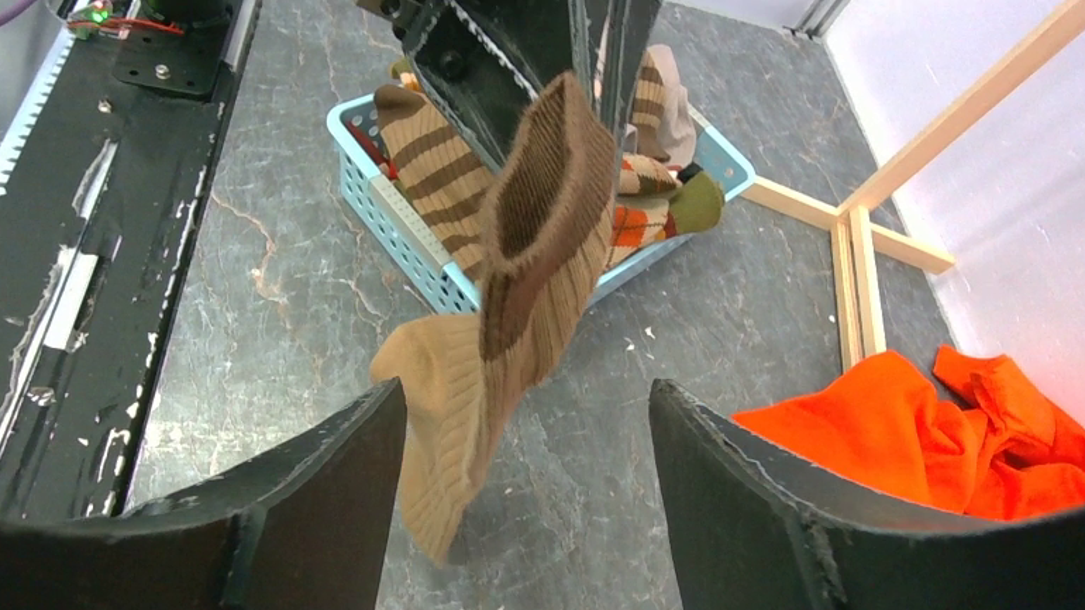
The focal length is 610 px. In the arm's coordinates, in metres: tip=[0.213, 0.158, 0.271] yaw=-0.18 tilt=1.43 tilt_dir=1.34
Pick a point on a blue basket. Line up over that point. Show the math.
Blue basket: at (372, 195)
Where the gripper would land: (395, 565)
Offset right in the image ~ -0.048 m
Offset up in the image ~ 0.219 m
Image right, in the arm's axes = (cos(yaw), sin(yaw)) = (cos(-0.18), sin(-0.18)) = (0.984, -0.179)
Image up, in the arm's axes = (-sin(yaw), cos(yaw)) = (0.179, 0.984)
Move = offset right * image right + offset up * image up = -0.048 * (0.984, -0.179) + 0.219 * (0.179, 0.984) = (-0.008, 0.224) m
Target = tip + move = (0.213, 0.158) + (-0.008, 0.224) = (0.205, 0.382) m
Distance to move = sqrt((-0.008)**2 + 0.224**2) = 0.224 m
Lined up already (within 0.02 m)? 0.224 >= 0.02, so no
